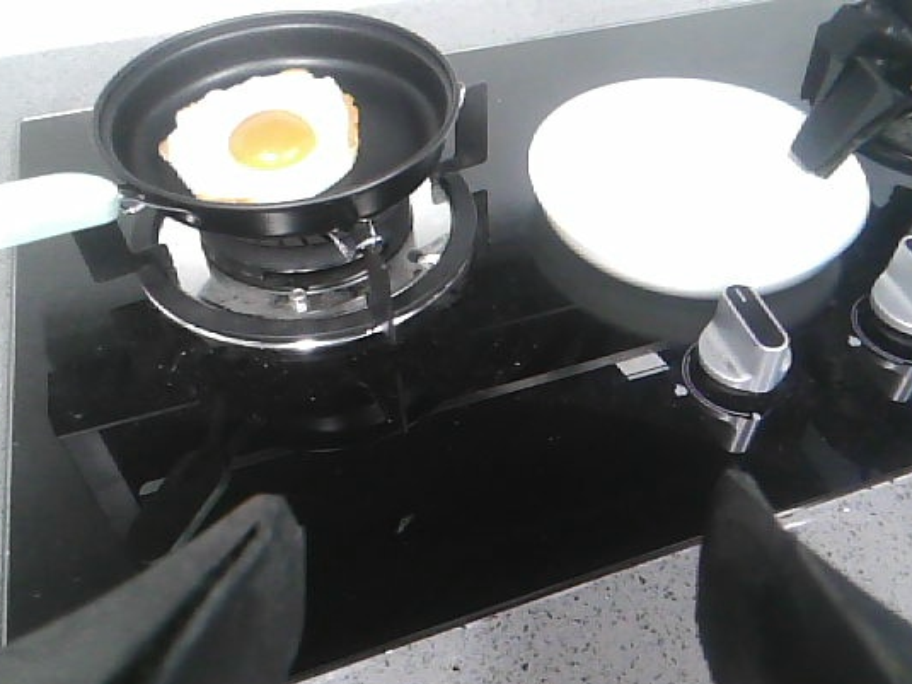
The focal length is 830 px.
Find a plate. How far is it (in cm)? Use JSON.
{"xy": [669, 179], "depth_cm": 48.7}
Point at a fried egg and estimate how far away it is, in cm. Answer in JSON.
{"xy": [265, 140], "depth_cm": 38.1}
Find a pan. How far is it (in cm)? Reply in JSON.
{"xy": [401, 81], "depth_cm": 42.8}
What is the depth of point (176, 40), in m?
0.417
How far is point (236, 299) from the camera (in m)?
0.403
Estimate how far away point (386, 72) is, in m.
0.433
